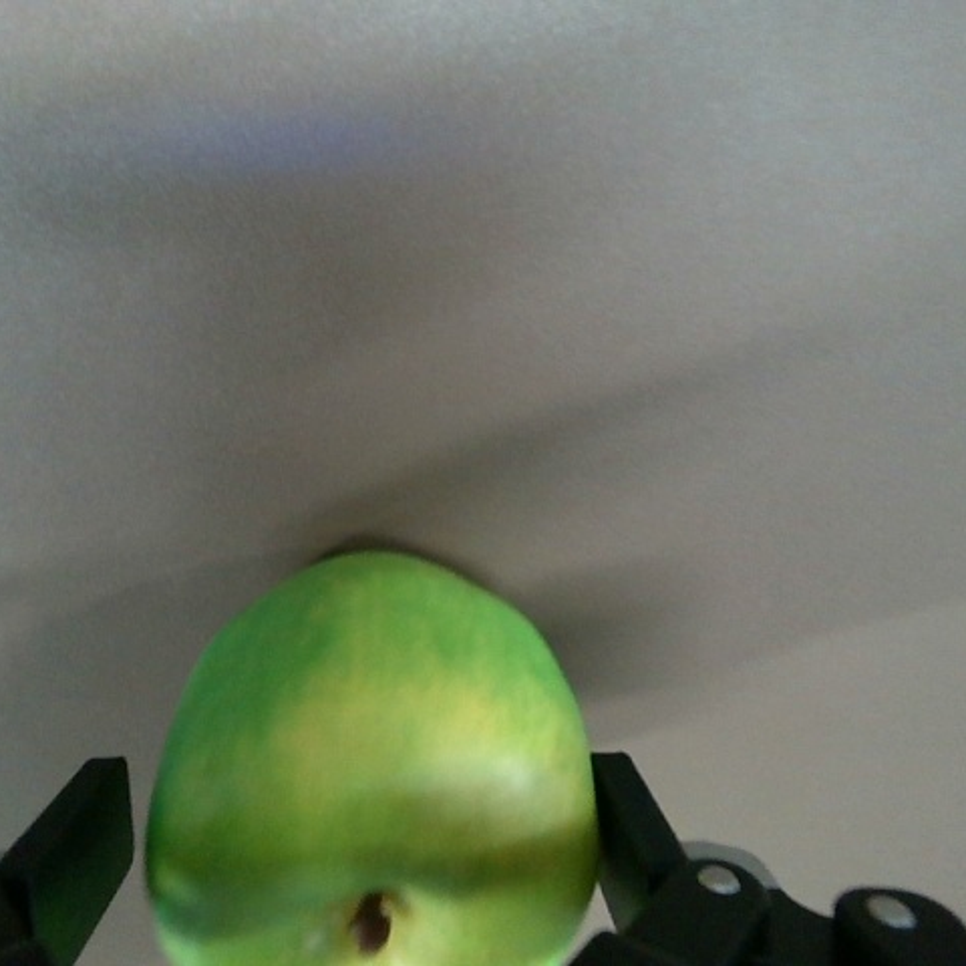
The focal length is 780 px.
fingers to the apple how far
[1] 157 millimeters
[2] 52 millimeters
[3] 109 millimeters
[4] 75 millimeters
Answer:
2
